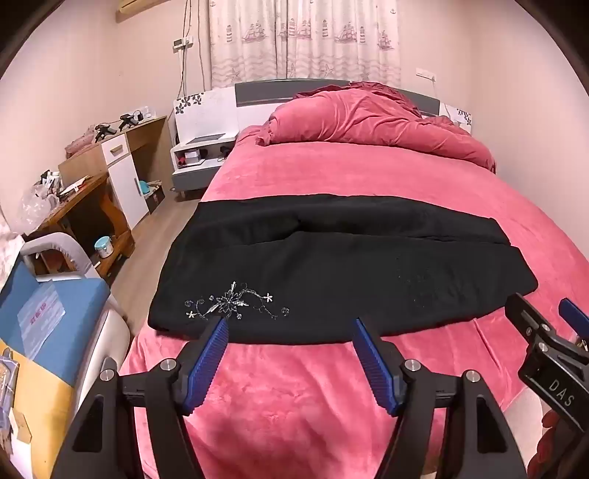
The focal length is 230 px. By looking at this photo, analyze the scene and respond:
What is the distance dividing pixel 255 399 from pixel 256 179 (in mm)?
631

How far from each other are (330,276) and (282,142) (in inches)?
41.98

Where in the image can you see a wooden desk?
(71, 203)

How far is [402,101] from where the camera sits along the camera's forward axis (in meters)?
1.46

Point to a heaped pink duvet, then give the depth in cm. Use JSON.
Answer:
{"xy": [368, 118], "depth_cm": 108.6}

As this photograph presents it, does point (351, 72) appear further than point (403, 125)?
Yes

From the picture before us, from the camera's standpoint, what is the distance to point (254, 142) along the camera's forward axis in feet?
3.89

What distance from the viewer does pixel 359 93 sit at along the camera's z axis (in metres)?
1.17

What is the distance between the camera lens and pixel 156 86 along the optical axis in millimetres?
1438

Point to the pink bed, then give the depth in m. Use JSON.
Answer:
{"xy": [294, 405], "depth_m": 0.205}

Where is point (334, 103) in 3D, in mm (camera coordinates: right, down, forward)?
(274, -900, 1097)

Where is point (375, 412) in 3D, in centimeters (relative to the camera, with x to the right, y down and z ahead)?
(9.7, 17.4, 18.8)

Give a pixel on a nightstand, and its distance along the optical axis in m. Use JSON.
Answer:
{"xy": [198, 154], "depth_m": 1.680}

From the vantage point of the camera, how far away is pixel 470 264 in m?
0.32

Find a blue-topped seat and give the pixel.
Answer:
(48, 313)

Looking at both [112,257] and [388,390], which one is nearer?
[388,390]

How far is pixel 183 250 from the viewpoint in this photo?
398 millimetres

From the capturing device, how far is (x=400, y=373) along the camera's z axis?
0.07 metres

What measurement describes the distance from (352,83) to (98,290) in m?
2.19

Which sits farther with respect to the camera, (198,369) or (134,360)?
(134,360)

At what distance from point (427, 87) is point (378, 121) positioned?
130.3 centimetres

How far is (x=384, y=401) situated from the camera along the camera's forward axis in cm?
6.7
